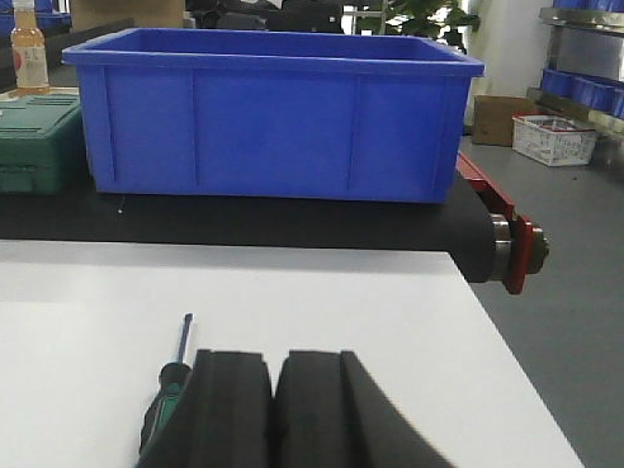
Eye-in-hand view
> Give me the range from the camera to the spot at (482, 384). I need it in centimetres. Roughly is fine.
51 centimetres
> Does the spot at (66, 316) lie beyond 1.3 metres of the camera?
No
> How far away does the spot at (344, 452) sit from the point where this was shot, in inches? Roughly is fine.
4 inches
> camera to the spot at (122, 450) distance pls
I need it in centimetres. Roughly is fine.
42 centimetres
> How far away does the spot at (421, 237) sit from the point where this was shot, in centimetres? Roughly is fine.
76 centimetres
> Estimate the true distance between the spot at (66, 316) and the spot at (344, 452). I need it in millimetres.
534 millimetres
